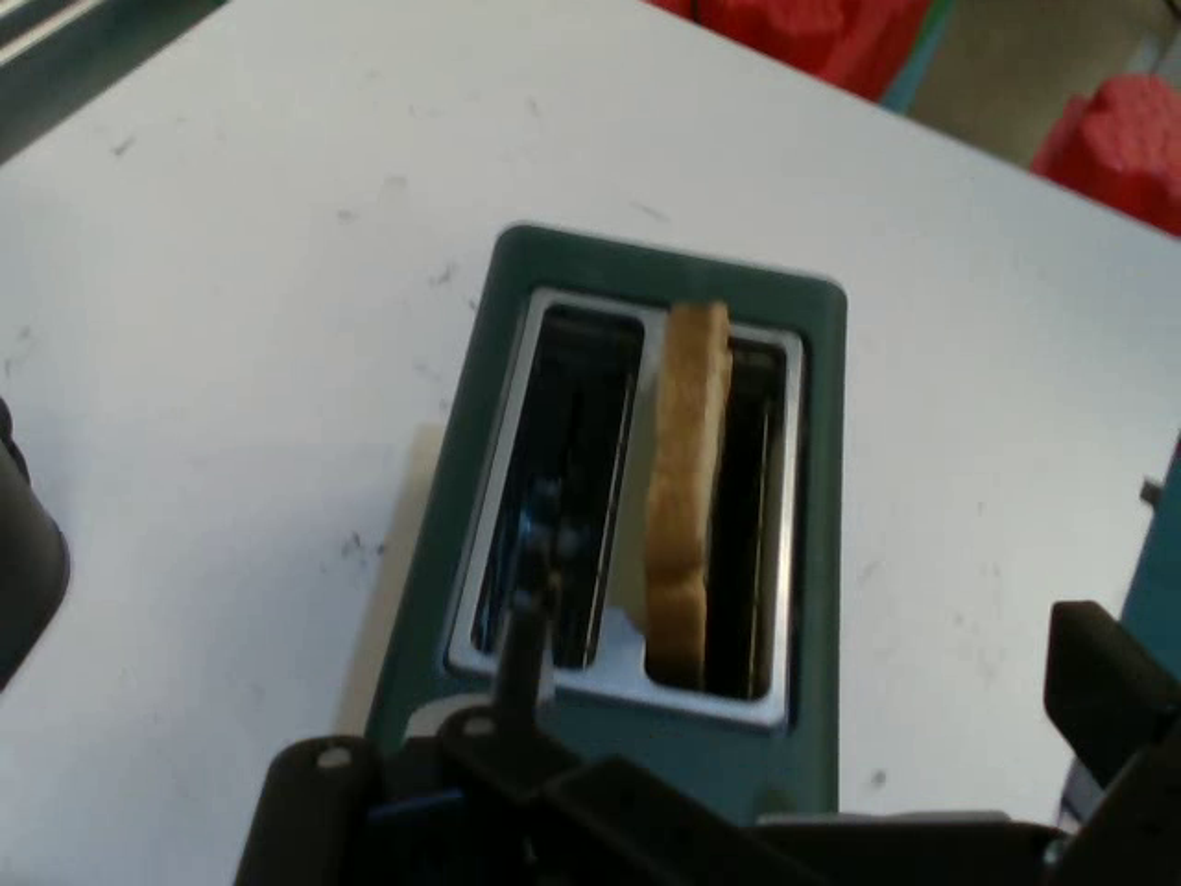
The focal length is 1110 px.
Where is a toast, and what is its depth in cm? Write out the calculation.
Location: (694, 364)
Opposite edges: (666, 682), (701, 305)
Span in pixels = √((701 − 666)² + (682 − 305)²) = 379 px
Real span ≈ 10.5 cm
Depth = focal length × real span / span in pixels = 1110 × 10.5 / 379 = 30.8 cm
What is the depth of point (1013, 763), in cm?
46.9
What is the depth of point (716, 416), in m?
0.291
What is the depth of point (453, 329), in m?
0.565
